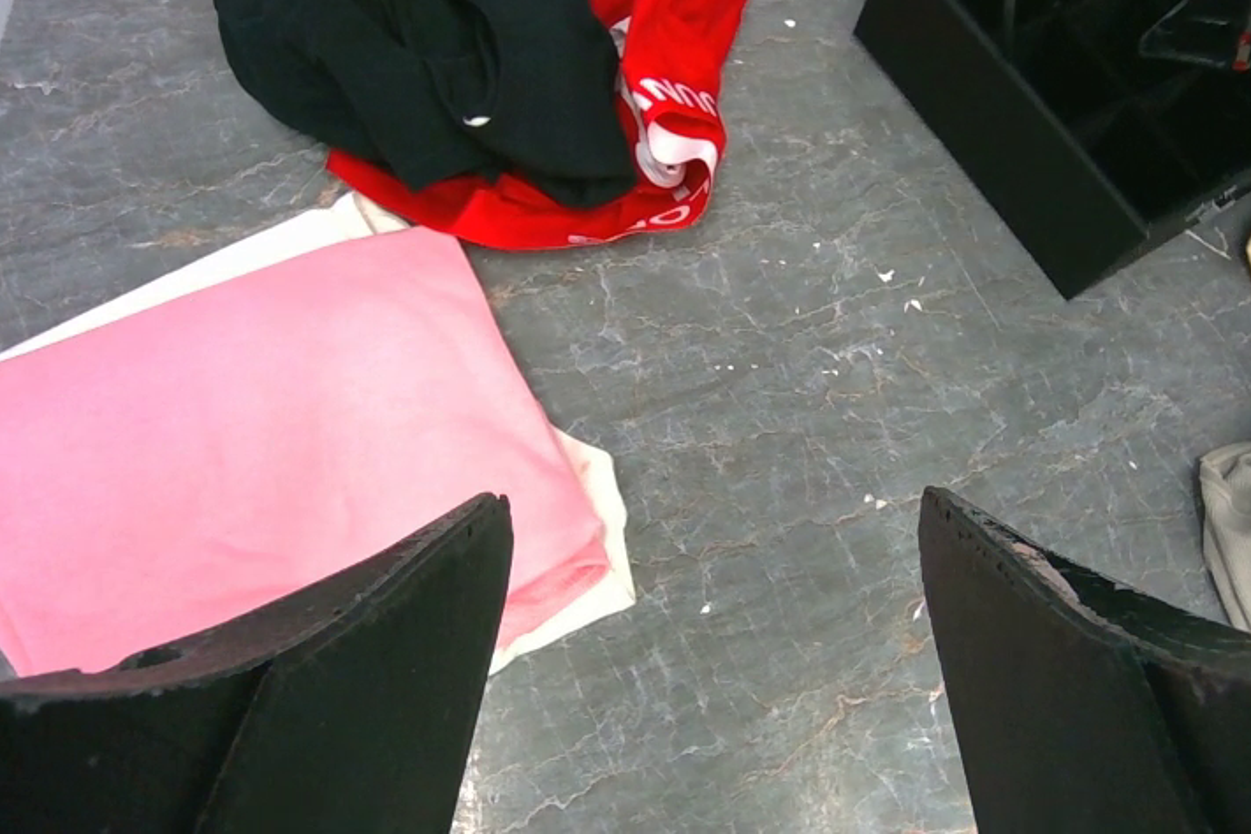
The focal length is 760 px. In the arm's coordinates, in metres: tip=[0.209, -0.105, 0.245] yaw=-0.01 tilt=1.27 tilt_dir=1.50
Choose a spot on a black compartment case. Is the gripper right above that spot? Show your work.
Black compartment case: pixel (1005, 148)
Spot straight below the gripper: (634, 634)
Error right in the image ≈ 0.213 m
Error up in the image ≈ 0.283 m
Image right, in the arm's axes = (cos(yaw), sin(yaw)) = (cos(-0.01), sin(-0.01)) = (1.000, -0.010)
Image up, in the arm's axes = (-sin(yaw), cos(yaw)) = (0.010, 1.000)
Move = error right × image right + error up × image up = 0.213 × (1.000, -0.010) + 0.283 × (0.010, 1.000) = (0.216, 0.281) m
Goal = tip + move = (0.209, -0.105) + (0.216, 0.281) = (0.425, 0.176) m
Distance to move = √(0.216² + 0.281²) = 0.354 m
Lined up (within 0.02 m)? 0.354 ≥ 0.02, so no
